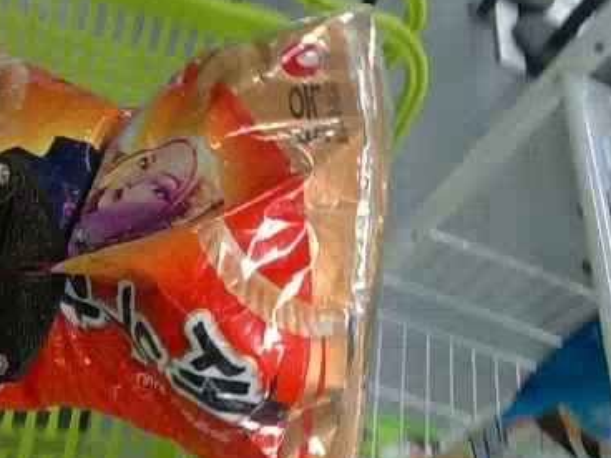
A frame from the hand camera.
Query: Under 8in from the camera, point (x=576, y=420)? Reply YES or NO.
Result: NO
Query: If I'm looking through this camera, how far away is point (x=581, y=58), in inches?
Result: 15.0
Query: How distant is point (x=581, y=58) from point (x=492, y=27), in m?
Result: 2.349
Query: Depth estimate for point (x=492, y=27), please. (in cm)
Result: 256.1
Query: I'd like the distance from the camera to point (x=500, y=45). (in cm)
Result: 248.4
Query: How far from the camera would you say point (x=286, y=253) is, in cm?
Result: 17.3
